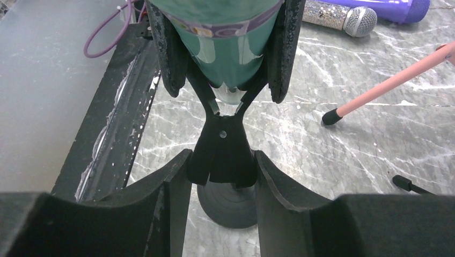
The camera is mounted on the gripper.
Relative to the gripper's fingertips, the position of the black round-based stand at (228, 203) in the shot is lower.
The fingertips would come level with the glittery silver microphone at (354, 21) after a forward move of 31.6 cm.
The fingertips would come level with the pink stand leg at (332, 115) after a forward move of 15.1 cm.
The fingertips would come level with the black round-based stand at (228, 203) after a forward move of 4.2 cm.
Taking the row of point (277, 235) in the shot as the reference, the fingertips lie above it.
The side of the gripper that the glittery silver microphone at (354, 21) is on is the right.
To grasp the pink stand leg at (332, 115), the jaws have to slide right.
